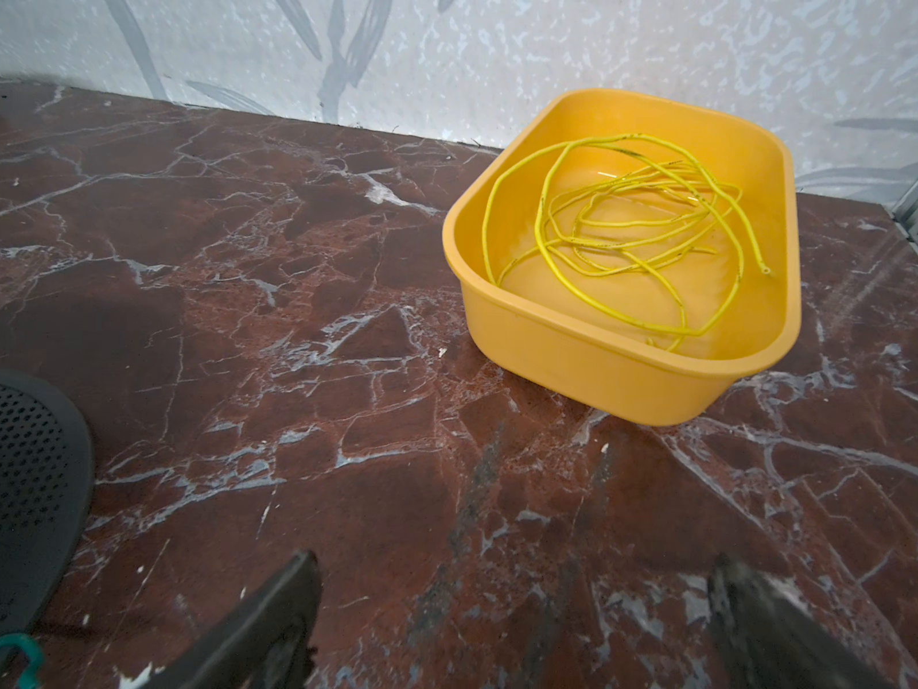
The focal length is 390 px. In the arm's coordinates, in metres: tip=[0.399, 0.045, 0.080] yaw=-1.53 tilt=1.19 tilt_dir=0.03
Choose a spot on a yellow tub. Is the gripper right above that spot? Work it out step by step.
Yellow tub: pixel (533, 326)
Going straight down, the gripper lands at: (497, 621)
Error right in the image ≈ 0.012 m
Error up in the image ≈ 0.093 m
Image right, in the arm's axes = (cos(yaw), sin(yaw)) = (cos(-1.53), sin(-1.53)) = (0.041, -0.999)
Image up, in the arm's axes = (-sin(yaw), cos(yaw)) = (0.999, 0.041)
Move = error right * image right + error up * image up = 0.012 * (0.041, -0.999) + 0.093 * (0.999, 0.041) = (0.093, -0.008) m
Goal = tip + move = (0.399, 0.045) + (0.093, -0.008) = (0.492, 0.037) m
Distance to move = sqrt(0.093^2 + (-0.008)^2) = 0.093 m
Lined up (within 0.02 m)? 0.093 >= 0.02, so no
